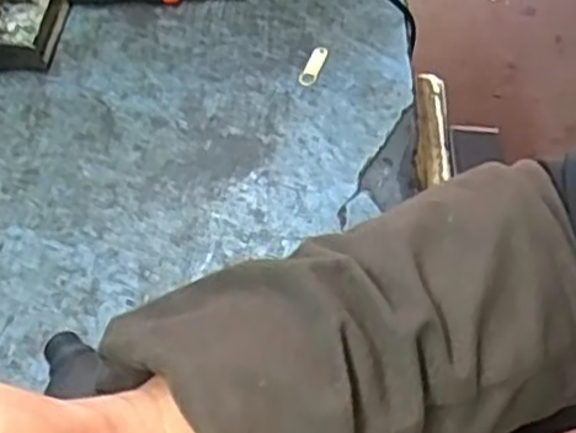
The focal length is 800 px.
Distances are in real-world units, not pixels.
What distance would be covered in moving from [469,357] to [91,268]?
221mm

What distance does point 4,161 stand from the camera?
0.502 meters

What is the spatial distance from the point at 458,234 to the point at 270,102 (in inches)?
7.73

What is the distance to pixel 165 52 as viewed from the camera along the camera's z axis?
545mm

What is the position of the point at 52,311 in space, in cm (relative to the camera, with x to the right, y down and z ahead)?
(-12.4, 4.9, 43.6)

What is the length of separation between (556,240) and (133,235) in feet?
0.761

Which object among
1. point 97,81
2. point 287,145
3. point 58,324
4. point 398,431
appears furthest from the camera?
point 97,81

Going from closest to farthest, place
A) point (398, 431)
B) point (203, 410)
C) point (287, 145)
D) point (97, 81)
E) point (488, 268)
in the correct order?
point (203, 410) → point (398, 431) → point (488, 268) → point (287, 145) → point (97, 81)

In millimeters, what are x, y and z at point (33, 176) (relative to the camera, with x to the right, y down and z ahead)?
(-153, -25, 492)

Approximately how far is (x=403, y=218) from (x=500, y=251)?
0.044m

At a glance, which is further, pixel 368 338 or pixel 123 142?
pixel 123 142

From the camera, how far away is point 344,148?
0.477 meters

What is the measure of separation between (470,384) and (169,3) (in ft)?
1.207

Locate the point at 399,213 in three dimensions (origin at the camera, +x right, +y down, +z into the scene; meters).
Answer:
(0.049, -0.002, 0.352)

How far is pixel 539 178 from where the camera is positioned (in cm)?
36.6

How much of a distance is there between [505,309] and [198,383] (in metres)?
0.135

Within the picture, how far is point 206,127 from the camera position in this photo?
0.503 meters

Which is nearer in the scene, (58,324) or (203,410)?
(203,410)

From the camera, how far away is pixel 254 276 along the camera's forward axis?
0.328 metres

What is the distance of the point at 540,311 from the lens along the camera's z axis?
0.337 metres

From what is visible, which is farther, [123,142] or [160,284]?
[123,142]

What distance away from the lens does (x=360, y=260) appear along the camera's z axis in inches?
13.15

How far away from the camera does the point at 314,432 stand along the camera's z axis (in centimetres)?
28.3
